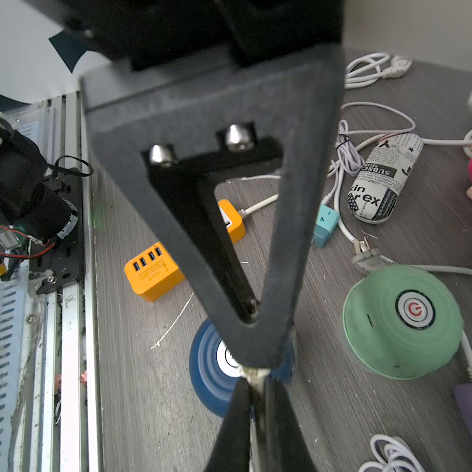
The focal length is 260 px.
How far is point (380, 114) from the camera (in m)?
0.44
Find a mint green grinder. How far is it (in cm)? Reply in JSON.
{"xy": [400, 311], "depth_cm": 20.5}
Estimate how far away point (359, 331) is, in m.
0.22
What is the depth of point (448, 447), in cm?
25.5
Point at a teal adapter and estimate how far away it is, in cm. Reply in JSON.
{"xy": [327, 220], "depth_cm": 33.9}
